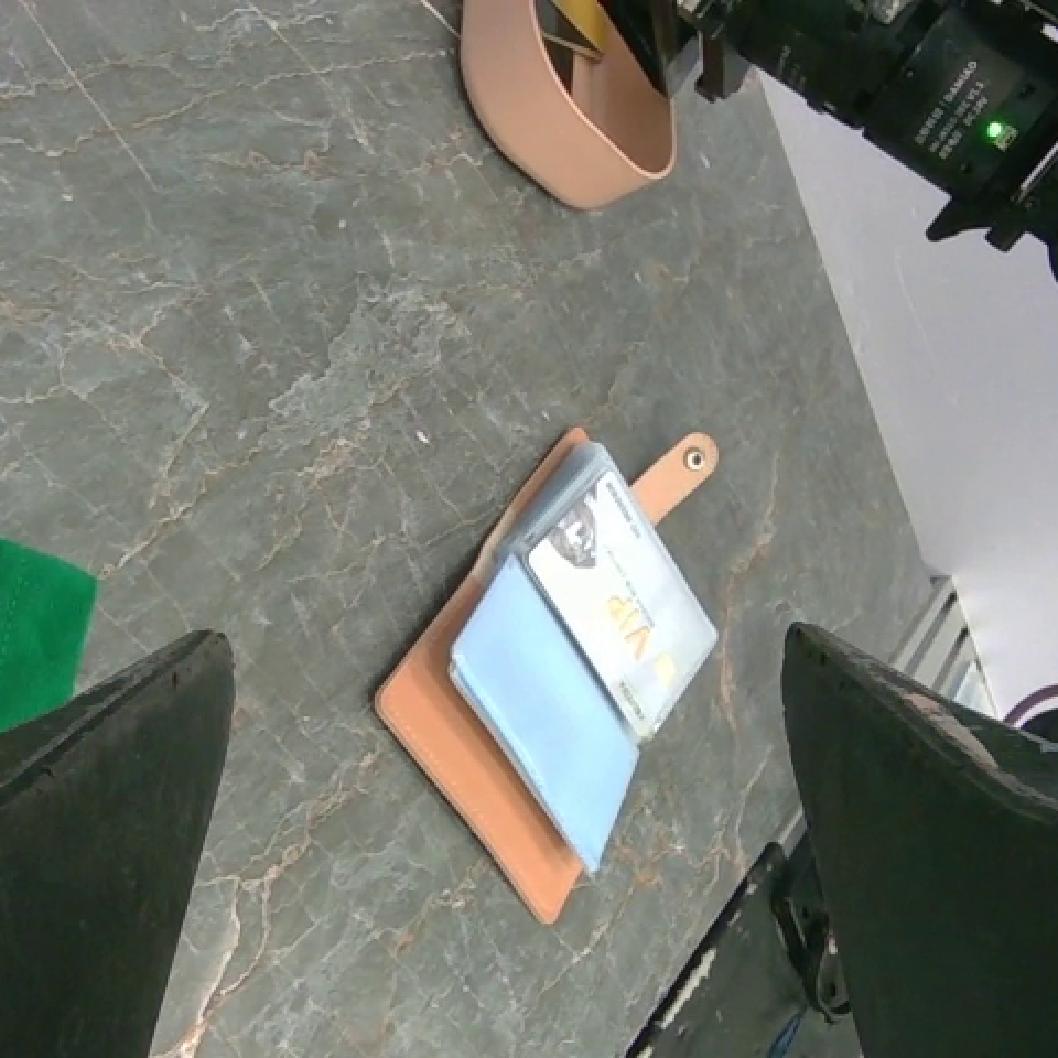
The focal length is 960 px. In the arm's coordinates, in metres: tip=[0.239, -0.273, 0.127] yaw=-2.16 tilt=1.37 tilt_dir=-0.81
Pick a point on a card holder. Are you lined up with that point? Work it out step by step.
Card holder: at (426, 710)
Where the gripper would land if lowered vertically: (134, 745)
Gap right in the picture ≈ 0.088 m
Gap up in the picture ≈ 0.020 m
Picture right, in the arm's axes = (cos(yaw), sin(yaw)) = (cos(-2.16), sin(-2.16)) = (-0.556, -0.831)
Picture up, in the arm's axes = (-sin(yaw), cos(yaw)) = (0.831, -0.556)
Move = gap right × picture right + gap up × picture up = 0.088 × (-0.556, -0.831) + 0.020 × (0.831, -0.556) = (-0.032, -0.084) m
Target = tip + move = (0.239, -0.273) + (-0.032, -0.084) = (0.207, -0.357) m
Distance to move = √((-0.032)² + (-0.084)²) = 0.090 m
Lined up (within 0.02 m)? 0.090 ≥ 0.02, so no
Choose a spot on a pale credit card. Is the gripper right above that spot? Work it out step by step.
Pale credit card: at (600, 563)
Where the gripper would land if lowered vertically: (134, 745)
Gap right in the picture ≈ 0.154 m
Gap up in the picture ≈ 0.083 m
Picture right, in the arm's axes = (cos(yaw), sin(yaw)) = (cos(-2.16), sin(-2.16)) = (-0.556, -0.831)
Picture up, in the arm's axes = (-sin(yaw), cos(yaw)) = (0.831, -0.556)
Move = gap right × picture right + gap up × picture up = 0.154 × (-0.556, -0.831) + 0.083 × (0.831, -0.556) = (-0.017, -0.174) m
Target = tip + move = (0.239, -0.273) + (-0.017, -0.174) = (0.222, -0.447) m
Distance to move = √((-0.017)² + (-0.174)²) = 0.175 m
Lined up (within 0.02 m)? 0.175 ≥ 0.02, so no
